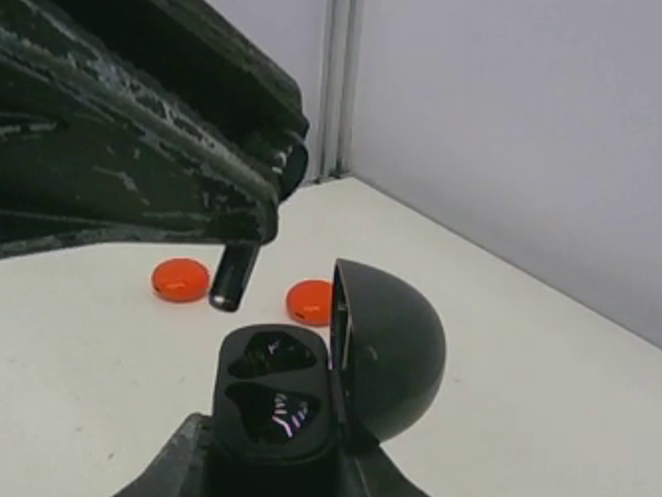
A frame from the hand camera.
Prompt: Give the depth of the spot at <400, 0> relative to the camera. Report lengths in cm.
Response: 82.8

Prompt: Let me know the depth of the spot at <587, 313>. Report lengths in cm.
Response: 68.0

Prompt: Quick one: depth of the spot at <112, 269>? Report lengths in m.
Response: 0.682

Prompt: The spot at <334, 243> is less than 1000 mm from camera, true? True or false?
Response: true

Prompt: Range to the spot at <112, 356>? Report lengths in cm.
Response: 56.5

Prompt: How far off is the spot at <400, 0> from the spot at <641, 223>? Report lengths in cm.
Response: 34.1

